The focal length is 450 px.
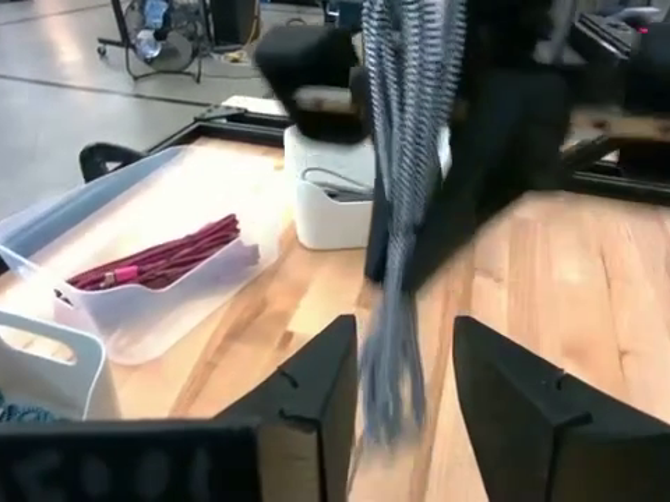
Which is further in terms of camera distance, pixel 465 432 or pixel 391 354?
pixel 465 432

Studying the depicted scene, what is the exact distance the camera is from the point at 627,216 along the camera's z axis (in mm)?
502

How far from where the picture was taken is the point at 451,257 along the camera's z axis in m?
0.15

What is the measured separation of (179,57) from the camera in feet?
12.06

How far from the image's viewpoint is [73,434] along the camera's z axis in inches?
1.45

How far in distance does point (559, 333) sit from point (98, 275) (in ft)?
1.28

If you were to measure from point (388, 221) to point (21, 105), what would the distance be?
12.362ft

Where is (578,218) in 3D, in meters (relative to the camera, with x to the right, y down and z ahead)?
(0.281, -0.038, 0.500)

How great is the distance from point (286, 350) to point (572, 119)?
0.870 ft

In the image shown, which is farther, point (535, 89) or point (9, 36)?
point (9, 36)

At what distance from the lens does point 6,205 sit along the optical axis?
216.3cm

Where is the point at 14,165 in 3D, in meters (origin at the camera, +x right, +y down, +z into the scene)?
(-1.663, -0.447, 2.462)

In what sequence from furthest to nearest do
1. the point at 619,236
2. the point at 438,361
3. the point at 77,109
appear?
1. the point at 77,109
2. the point at 619,236
3. the point at 438,361

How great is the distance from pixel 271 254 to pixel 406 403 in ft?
1.04

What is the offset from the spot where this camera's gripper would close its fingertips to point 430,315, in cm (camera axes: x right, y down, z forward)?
(6.4, 3.5, 27.2)

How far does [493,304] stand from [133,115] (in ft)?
10.25

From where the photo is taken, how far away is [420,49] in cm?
11.8

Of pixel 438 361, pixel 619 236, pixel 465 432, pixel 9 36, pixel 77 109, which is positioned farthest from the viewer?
pixel 9 36

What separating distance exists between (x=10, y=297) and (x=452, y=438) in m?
0.38

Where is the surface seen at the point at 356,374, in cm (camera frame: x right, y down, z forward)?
(0.5, 2.5, 9.3)

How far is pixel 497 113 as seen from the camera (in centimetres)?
14.3

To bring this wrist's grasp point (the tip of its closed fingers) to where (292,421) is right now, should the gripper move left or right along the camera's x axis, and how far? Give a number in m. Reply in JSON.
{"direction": "left", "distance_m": 0.024}

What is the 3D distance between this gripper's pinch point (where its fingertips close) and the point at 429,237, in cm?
4.3

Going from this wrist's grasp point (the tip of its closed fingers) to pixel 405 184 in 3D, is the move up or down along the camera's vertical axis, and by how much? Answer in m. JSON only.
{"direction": "up", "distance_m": 0.040}

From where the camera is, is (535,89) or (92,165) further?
(92,165)

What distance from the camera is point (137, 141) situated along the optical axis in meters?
2.72

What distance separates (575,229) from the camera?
1.581ft
